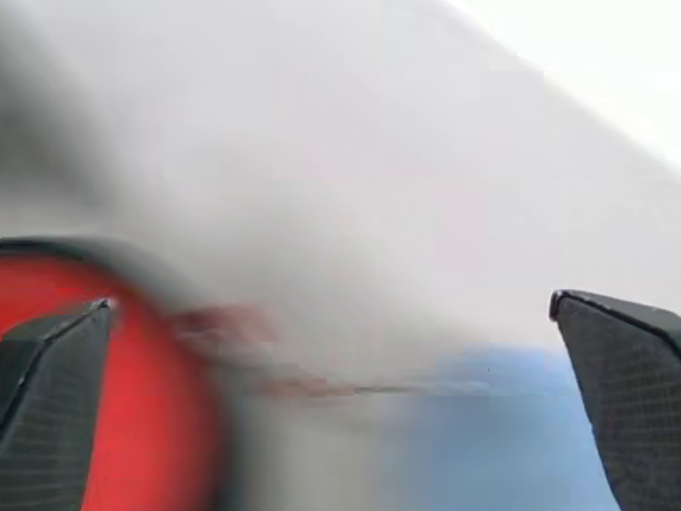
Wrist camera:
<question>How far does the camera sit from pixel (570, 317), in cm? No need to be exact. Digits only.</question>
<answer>11</answer>
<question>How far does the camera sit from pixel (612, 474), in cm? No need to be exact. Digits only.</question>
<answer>9</answer>
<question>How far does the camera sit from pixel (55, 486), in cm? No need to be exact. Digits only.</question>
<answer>7</answer>
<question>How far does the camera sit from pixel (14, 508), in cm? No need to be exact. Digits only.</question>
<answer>6</answer>
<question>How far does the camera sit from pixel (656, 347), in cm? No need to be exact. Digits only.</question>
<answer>8</answer>
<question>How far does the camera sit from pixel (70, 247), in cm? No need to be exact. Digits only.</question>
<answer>25</answer>
